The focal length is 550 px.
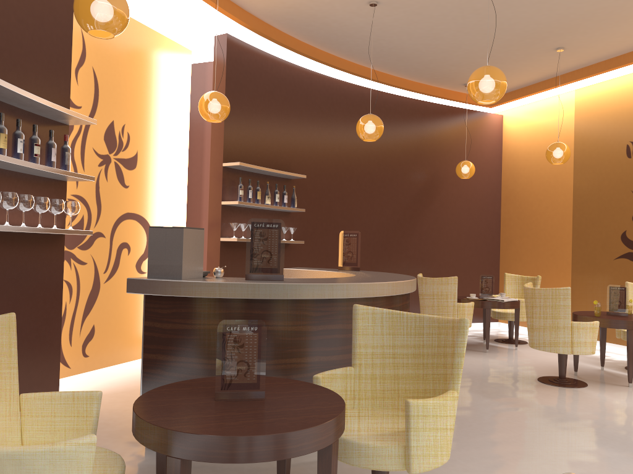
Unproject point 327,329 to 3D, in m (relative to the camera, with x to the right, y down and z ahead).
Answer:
(0.08, 0.61, 3.61)

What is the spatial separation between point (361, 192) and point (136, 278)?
5.21 meters

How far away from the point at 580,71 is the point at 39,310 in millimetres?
7518

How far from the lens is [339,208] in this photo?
8029mm

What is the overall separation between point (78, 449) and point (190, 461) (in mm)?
378

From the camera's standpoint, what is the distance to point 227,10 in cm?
593

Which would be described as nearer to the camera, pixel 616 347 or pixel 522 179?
pixel 616 347

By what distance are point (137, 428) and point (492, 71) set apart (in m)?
3.50

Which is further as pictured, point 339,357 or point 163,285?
point 339,357

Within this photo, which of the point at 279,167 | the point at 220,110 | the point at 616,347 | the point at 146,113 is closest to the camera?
the point at 220,110

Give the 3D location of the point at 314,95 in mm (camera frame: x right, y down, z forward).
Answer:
(-22, -1989, 7685)

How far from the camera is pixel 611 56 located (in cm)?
732

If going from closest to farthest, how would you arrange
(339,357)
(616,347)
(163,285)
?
(163,285)
(339,357)
(616,347)

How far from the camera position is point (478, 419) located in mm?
4342

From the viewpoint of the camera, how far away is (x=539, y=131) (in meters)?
9.02

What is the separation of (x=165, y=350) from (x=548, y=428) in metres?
2.91

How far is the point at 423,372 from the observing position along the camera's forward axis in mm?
2920

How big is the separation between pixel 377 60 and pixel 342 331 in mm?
5197

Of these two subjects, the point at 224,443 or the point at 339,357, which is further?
the point at 339,357

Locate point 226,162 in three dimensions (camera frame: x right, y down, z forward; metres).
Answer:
(-1.05, -0.88, 6.40)

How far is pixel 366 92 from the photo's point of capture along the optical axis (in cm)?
836

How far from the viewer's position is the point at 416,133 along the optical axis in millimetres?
8930

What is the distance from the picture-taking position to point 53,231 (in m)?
3.82
